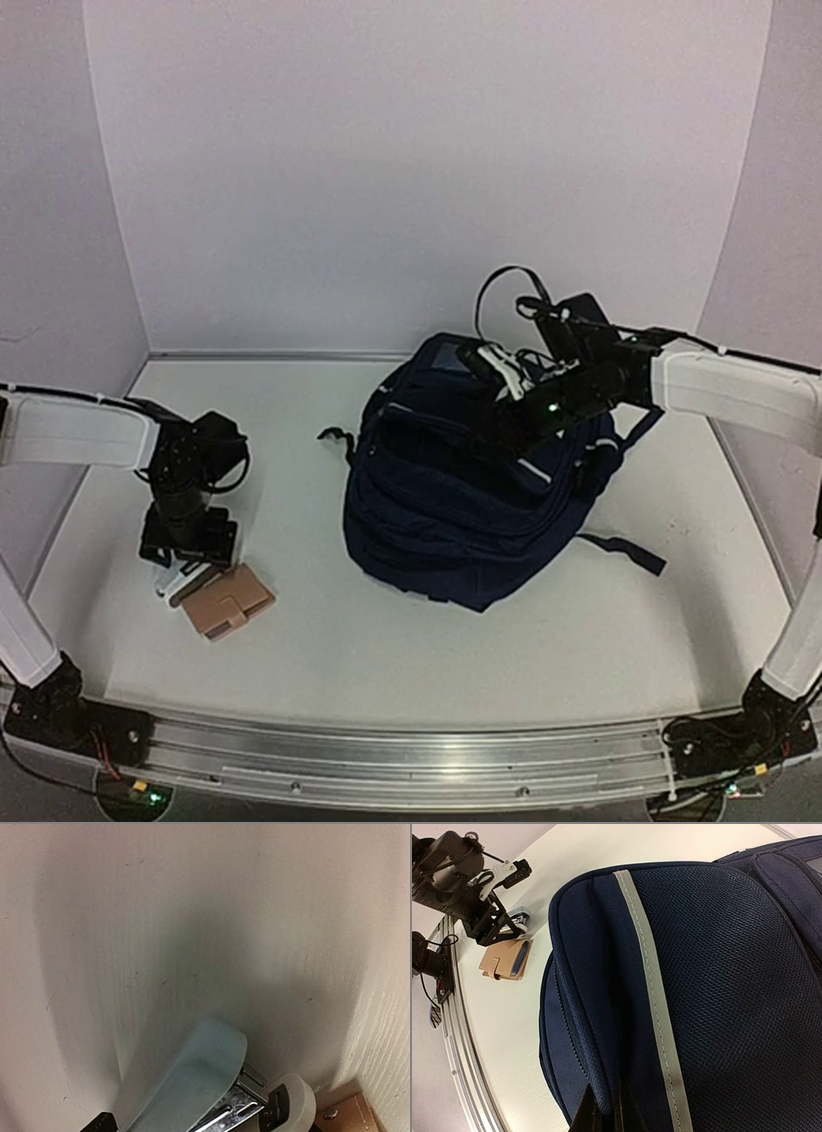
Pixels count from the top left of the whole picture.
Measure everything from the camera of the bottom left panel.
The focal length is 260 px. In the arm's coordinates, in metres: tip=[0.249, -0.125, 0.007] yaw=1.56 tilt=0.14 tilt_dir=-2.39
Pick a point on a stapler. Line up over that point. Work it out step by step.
Stapler: pixel (196, 1098)
Where the gripper would land: (205, 1125)
Error right in the image ≈ -0.002 m
Error up in the image ≈ 0.023 m
Image right, in the arm's axes = (cos(yaw), sin(yaw)) = (cos(1.56), sin(1.56)) = (0.011, 1.000)
Image up, in the arm's axes = (-sin(yaw), cos(yaw)) = (-1.000, 0.011)
Move = error right × image right + error up × image up = -0.002 × (0.011, 1.000) + 0.023 × (-1.000, 0.011) = (-0.023, -0.002) m
New position = tip + move = (0.249, -0.125) + (-0.023, -0.002) = (0.226, -0.127) m
Distance to move = √((-0.023)² + (-0.002)²) = 0.023 m
Lined up before moving (within 0.02 m)? 0.023 ≥ 0.02, so no
